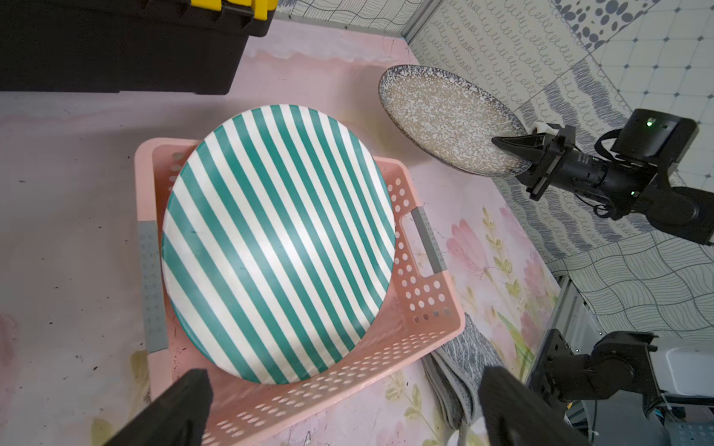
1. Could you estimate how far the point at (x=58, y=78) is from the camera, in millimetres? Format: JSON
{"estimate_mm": 244}
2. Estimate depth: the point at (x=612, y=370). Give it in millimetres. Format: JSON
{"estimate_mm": 422}
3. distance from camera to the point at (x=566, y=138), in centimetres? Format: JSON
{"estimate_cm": 42.6}
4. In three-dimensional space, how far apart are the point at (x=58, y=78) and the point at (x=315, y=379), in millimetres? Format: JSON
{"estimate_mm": 349}
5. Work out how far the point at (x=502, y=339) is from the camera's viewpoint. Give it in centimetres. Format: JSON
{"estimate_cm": 49.4}
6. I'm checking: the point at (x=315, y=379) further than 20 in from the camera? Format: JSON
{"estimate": false}
